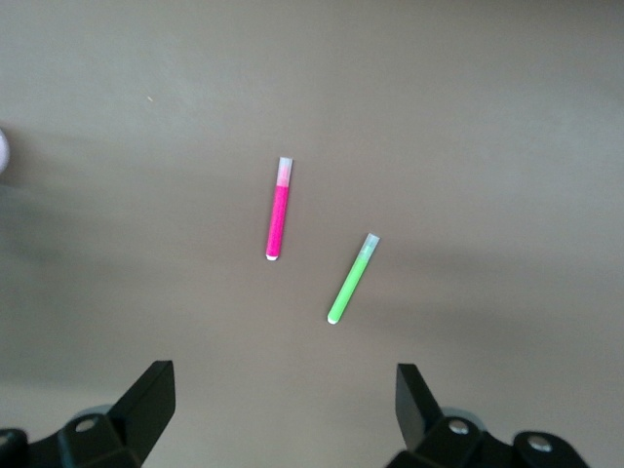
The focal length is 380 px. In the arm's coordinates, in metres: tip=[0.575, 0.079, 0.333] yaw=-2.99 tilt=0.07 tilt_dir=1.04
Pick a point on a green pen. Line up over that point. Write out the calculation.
Green pen: at (371, 241)
Where the gripper would land: (314, 238)
Gap right in the picture ≈ 0.074 m
Gap up in the picture ≈ -0.002 m
Picture right, in the arm's axes = (cos(yaw), sin(yaw)) = (cos(-2.99), sin(-2.99)) = (-0.989, -0.151)
Picture up, in the arm's axes = (-sin(yaw), cos(yaw)) = (0.151, -0.989)
Move = gap right × picture right + gap up × picture up = 0.074 × (-0.989, -0.151) + (-0.002) × (0.151, -0.989) = (-0.073, -0.009) m
Goal = tip + move = (0.575, 0.079) + (-0.073, -0.009) = (0.502, 0.070) m
Length of the move = √((-0.073)² + (-0.009)²) = 0.074 m
Lined up to begin with (within 0.02 m)? 0.074 ≥ 0.02, so no
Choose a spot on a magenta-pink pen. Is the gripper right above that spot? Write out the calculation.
Magenta-pink pen: at (280, 199)
Where the gripper would land: (314, 238)
Gap right in the picture ≈ -0.043 m
Gap up in the picture ≈ 0.052 m
Picture right, in the arm's axes = (cos(yaw), sin(yaw)) = (cos(-2.99), sin(-2.99)) = (-0.989, -0.151)
Picture up, in the arm's axes = (-sin(yaw), cos(yaw)) = (0.151, -0.989)
Move = gap right × picture right + gap up × picture up = -0.043 × (-0.989, -0.151) + 0.052 × (0.151, -0.989) = (0.050, -0.045) m
Goal = tip + move = (0.575, 0.079) + (0.050, -0.045) = (0.625, 0.034) m
Length of the move = √(0.050² + (-0.045)²) = 0.067 m
Lined up (within 0.02 m)? 0.067 ≥ 0.02, so no
